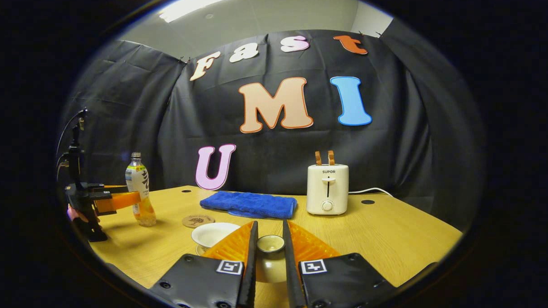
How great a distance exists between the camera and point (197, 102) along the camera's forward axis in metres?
0.848

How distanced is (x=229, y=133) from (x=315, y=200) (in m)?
0.623

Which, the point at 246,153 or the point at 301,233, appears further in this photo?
the point at 246,153

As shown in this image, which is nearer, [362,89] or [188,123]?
[362,89]

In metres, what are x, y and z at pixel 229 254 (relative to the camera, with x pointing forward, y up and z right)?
(0.073, -0.078, -0.030)

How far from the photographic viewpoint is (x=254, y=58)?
2.520ft

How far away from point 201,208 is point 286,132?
1.795 ft

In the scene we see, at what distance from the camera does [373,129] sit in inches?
21.07

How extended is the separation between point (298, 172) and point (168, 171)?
0.926 meters

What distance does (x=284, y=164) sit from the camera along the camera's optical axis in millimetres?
737

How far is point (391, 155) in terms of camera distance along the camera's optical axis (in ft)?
1.623

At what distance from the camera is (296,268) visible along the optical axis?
57 mm

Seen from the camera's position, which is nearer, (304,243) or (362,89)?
(304,243)

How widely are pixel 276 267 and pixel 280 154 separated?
0.667 m

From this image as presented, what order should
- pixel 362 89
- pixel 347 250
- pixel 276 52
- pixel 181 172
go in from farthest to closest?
pixel 181 172 → pixel 276 52 → pixel 362 89 → pixel 347 250

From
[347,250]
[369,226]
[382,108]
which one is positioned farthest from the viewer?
[382,108]

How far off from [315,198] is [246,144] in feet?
1.643

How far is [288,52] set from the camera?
27.71 inches

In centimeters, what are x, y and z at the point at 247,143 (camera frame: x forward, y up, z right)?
(77.0, 6.4, -14.5)

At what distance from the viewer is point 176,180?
0.857 meters

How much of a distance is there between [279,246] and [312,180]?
346 mm

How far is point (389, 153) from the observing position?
19.65 inches

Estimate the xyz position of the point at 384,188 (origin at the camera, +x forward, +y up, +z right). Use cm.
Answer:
(51.0, -17.4, 51.8)
